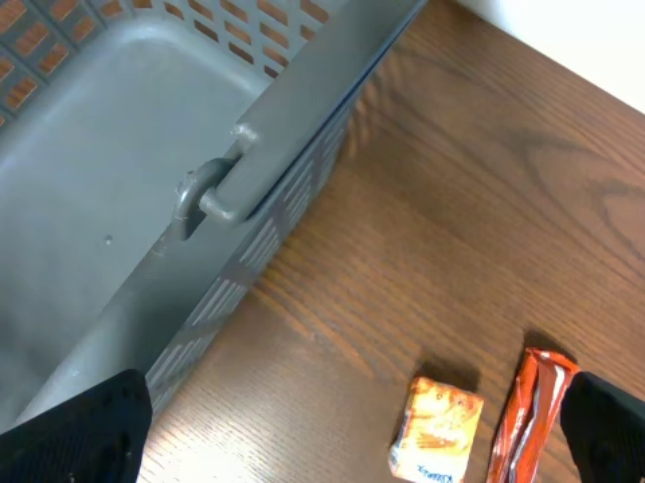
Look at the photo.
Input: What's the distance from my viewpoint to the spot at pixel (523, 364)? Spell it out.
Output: Thirty-five centimetres.
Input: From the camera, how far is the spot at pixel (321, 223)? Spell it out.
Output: Thirty-eight centimetres.
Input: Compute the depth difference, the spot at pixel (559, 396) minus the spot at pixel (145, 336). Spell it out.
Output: Eighteen centimetres.
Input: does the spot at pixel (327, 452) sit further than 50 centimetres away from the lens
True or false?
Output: False.
